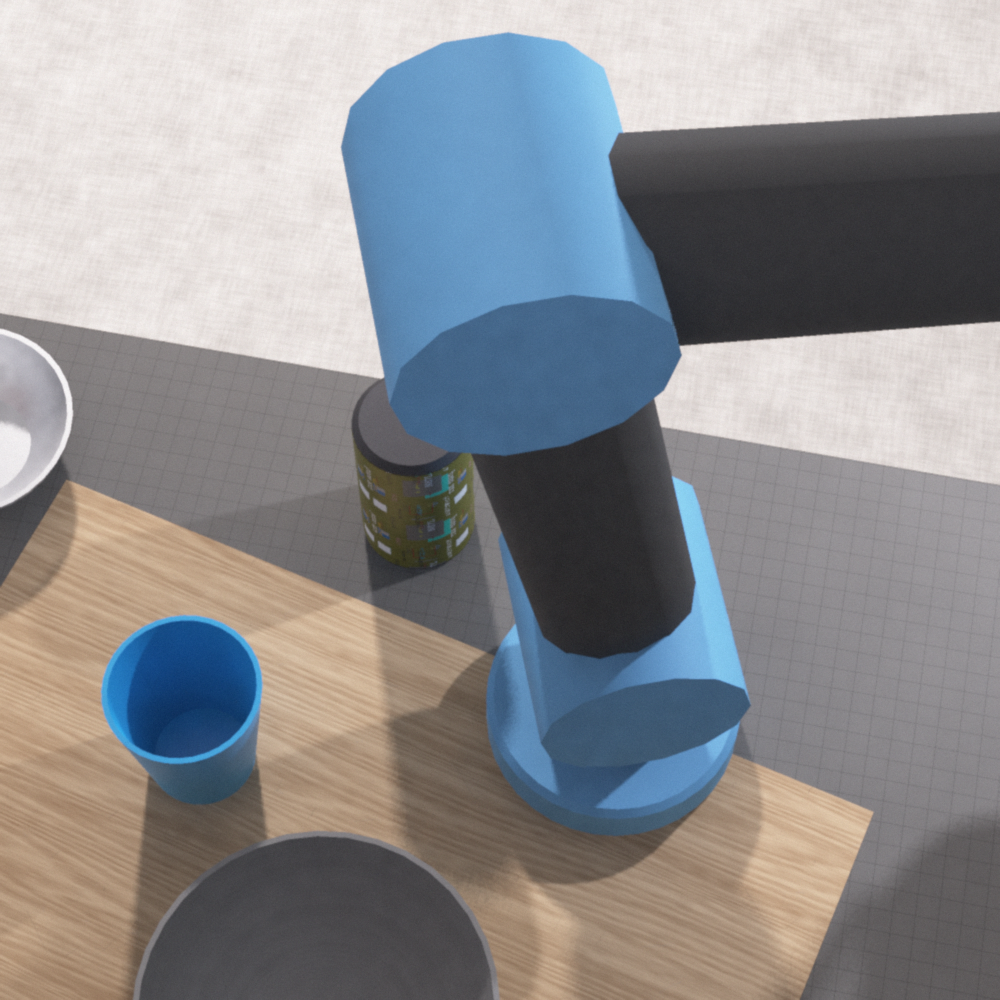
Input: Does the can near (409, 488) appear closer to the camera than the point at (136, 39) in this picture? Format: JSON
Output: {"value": true}
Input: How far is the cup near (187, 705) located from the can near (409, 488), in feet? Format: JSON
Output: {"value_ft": 0.6}
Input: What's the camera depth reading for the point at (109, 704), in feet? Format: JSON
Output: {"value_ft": 3.9}
